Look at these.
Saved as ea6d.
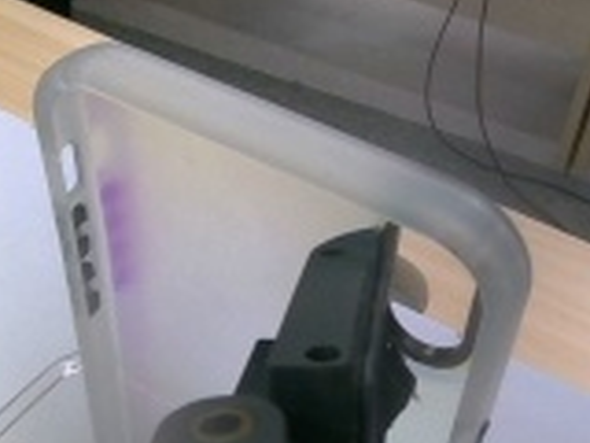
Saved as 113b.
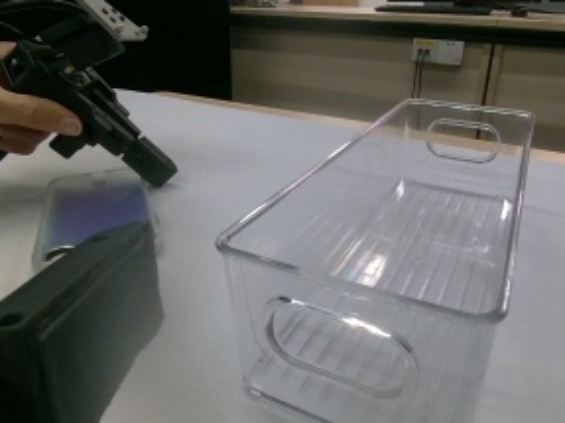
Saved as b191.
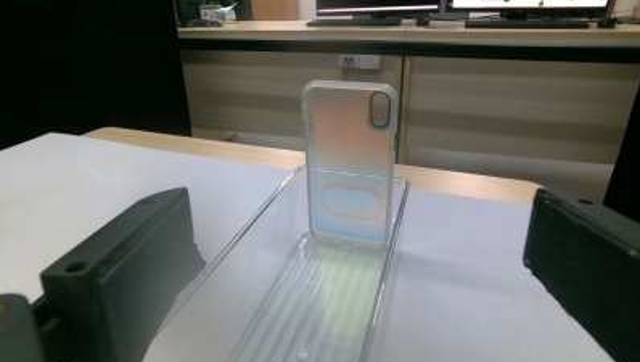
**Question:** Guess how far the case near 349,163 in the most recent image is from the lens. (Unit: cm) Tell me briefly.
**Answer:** The depth is 28.9 cm.

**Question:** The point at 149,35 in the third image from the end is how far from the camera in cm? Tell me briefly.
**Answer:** Maybe 179.1 cm.

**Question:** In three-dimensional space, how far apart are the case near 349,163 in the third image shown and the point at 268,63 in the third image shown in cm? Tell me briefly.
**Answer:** approx 140.6 cm

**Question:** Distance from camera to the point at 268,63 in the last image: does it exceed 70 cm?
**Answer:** yep

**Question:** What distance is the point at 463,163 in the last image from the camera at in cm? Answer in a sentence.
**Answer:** The camera is 176.6 cm from the point at 463,163 in the last image.

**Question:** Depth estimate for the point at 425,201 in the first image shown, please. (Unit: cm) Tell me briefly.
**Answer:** Close to 9.9 cm.

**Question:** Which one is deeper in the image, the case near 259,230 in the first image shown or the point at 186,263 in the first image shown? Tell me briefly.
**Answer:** That's the point at 186,263 in the first image shown.

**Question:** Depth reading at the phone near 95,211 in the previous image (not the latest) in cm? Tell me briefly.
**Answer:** About 33.9 cm from the camera.

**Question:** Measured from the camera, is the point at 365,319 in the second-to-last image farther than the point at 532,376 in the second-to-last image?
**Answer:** nope

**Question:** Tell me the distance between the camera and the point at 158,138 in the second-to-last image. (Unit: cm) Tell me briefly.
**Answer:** 49.4 cm from the camera.

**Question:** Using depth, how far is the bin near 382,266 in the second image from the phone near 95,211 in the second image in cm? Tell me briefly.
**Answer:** 22.0 cm

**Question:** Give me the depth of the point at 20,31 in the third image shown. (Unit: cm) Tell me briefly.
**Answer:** 108.5 cm.

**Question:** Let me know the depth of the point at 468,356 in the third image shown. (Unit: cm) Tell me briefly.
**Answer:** Roughly 22.5 cm.

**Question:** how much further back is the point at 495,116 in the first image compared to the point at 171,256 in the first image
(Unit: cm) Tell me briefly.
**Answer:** I'd say 143.1 cm.

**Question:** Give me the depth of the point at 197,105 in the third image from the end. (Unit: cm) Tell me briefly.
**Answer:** Roughly 11.0 cm from the viewpoint.

